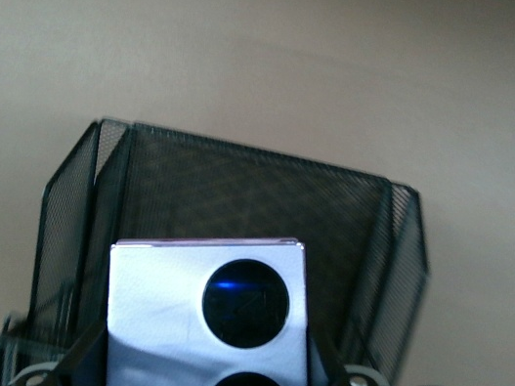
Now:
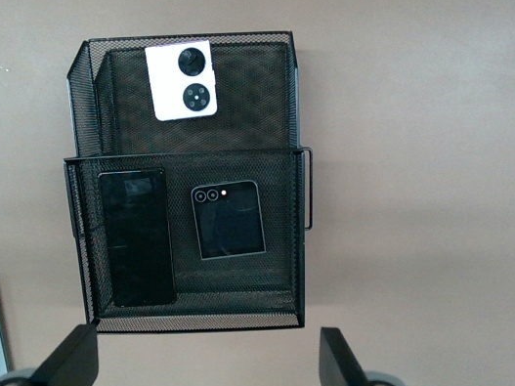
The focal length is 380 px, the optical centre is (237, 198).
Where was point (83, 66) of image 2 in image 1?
[82, 162]
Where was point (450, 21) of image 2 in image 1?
out of view
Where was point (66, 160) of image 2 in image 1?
[6, 328]
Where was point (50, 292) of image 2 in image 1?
out of view
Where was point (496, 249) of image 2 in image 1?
out of view
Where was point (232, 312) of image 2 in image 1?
out of view
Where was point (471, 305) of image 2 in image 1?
out of view
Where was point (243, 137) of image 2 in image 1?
hidden
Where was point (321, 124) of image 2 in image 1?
hidden
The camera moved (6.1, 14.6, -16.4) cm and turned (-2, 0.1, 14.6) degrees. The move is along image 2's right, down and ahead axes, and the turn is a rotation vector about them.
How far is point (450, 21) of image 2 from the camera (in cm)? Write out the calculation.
Match in image 1: out of view, so can't triangulate
Depth by eye ≈ 49.6 cm
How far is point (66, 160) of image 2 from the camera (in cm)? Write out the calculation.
Match in image 1: (6, 328)
Lens distortion: small
Corrected for the turn = (6, 328) rotated by (2, -0.1, -14.6) degrees = (46, 367)
Disparity in y = 367 - 160 = 207 px
Pixels from centre = 367 - 198 = 169 px
Depth = (focal length × move down - pixels from centre × move ahead) / disparity = (380 × 14.6 - 169 × (-16.4)) / 207 = (5548 - (-2771.6)) / 207 = 8319.6 / 207 = 40.2 cm
